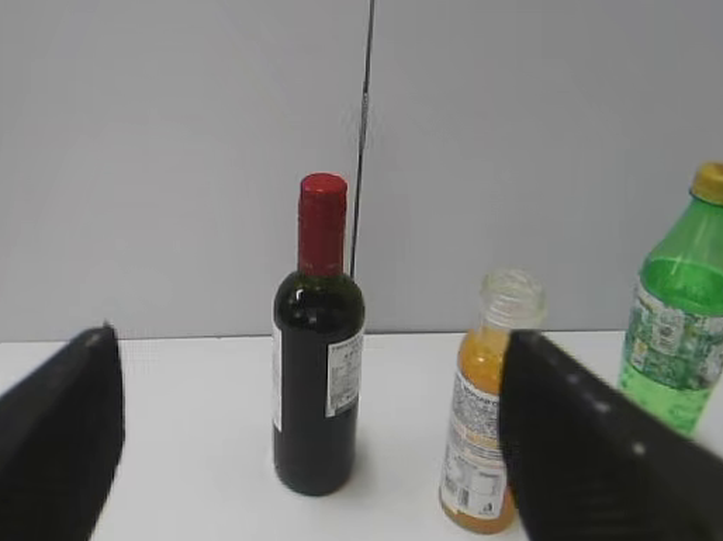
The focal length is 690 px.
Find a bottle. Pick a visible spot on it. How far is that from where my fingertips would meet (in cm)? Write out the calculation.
Where the fingertips would meet: pixel (310, 382), depth ≈ 12.0 cm
Bottle: pixel (317, 335), depth ≈ 43.6 cm
Forward = object depth - fingertip depth = 43.6 - 12.0 = 31.6 cm
Right of the fingertips ≈ 1.0 cm
Down from the fingertips ≈ 5.5 cm
Straight-line distance = sqrt(forward^2 + right^2 + down^2) = sqrt(31.6^2 + 1.0^2 + 5.5^2) = 32.1 cm
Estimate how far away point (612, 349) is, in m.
0.66
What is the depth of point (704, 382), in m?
0.46
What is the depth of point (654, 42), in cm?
55.4
